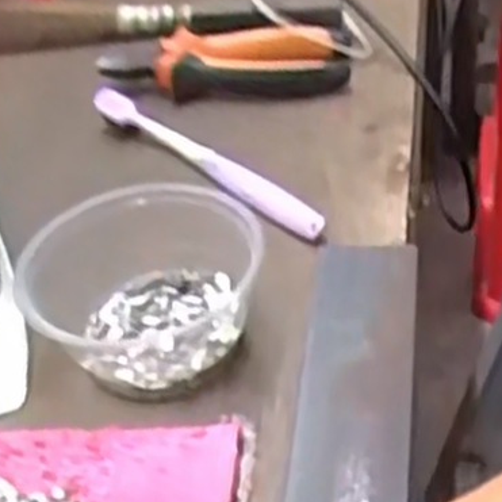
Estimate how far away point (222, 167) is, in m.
0.571
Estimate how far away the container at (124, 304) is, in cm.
48.7
